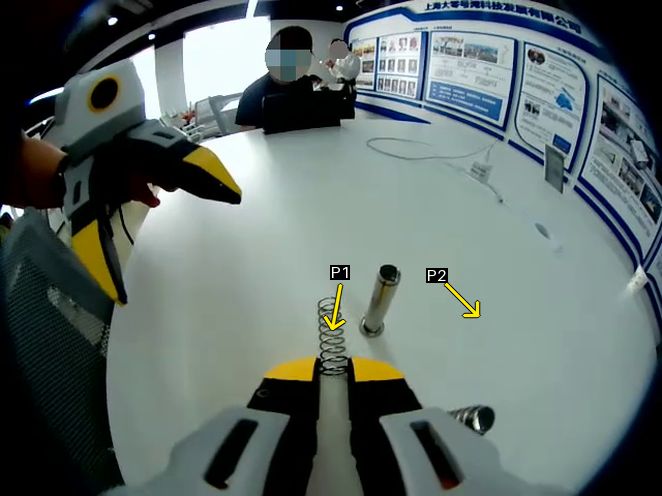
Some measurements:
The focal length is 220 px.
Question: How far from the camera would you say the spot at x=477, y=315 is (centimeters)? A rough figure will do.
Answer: about 14 centimetres

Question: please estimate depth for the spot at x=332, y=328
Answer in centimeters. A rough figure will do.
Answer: about 14 centimetres

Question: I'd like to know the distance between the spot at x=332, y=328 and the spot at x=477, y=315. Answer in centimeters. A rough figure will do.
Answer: about 12 centimetres

